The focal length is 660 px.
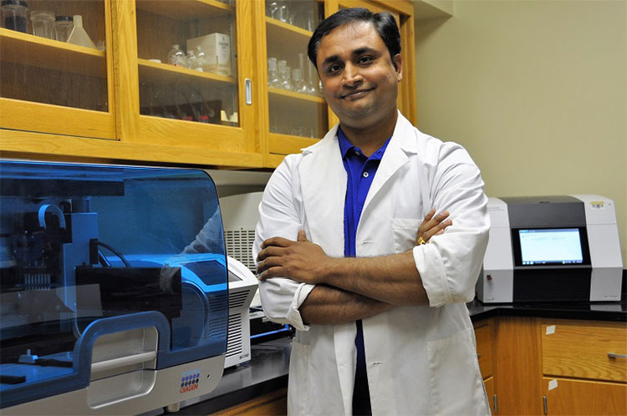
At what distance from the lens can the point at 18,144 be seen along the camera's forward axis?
1.55m

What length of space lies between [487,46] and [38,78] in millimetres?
2270

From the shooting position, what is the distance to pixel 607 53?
2.92 m

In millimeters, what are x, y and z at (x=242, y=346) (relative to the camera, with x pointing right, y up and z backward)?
(-190, -372, -1762)

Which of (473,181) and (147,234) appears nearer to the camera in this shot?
(147,234)

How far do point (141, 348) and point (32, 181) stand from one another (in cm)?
35

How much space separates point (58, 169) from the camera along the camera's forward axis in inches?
42.5

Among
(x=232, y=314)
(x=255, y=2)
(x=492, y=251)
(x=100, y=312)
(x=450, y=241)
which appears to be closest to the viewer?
(x=100, y=312)

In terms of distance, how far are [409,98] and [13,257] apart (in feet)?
7.64

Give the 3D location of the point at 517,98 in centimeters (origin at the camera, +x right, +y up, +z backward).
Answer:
(98, 53, -316)

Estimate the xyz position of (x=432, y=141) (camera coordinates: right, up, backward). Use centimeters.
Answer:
(30, 17, -164)

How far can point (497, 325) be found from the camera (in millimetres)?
2555

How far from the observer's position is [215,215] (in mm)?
1364

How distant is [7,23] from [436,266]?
1176mm

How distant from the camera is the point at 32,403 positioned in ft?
3.29

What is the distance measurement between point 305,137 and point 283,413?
3.85 feet

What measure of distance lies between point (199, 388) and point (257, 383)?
0.29m

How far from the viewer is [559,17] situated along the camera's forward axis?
3039 millimetres

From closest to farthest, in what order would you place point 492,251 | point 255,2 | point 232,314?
point 232,314
point 255,2
point 492,251

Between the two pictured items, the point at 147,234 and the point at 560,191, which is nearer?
the point at 147,234

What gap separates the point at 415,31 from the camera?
11.5 ft

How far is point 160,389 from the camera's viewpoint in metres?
1.21
